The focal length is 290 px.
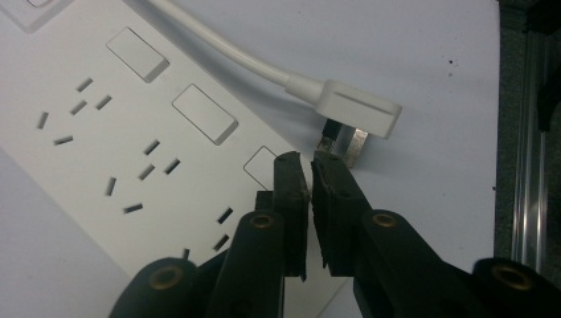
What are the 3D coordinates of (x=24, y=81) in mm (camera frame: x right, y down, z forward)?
(-116, -35, 129)

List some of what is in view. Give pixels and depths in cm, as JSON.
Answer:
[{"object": "power strip", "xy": [125, 125], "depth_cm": 12.7}]

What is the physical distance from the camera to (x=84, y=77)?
13.1 cm

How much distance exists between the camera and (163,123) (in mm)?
128

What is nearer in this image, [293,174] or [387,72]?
[293,174]

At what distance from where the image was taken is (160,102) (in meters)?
0.130

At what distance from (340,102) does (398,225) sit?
0.068m

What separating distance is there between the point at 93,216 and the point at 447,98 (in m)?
0.189

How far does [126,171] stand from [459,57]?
0.190m

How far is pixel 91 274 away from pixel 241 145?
0.095 m

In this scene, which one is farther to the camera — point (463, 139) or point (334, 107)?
point (463, 139)

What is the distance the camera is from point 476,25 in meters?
0.174

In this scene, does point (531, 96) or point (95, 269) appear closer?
point (95, 269)

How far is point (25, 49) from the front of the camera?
13.2 centimetres

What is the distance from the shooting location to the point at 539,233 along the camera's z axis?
767mm

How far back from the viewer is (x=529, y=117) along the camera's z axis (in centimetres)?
83.7

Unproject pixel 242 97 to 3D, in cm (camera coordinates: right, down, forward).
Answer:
(-2.0, -3.3, 15.5)

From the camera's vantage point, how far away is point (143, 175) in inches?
4.83
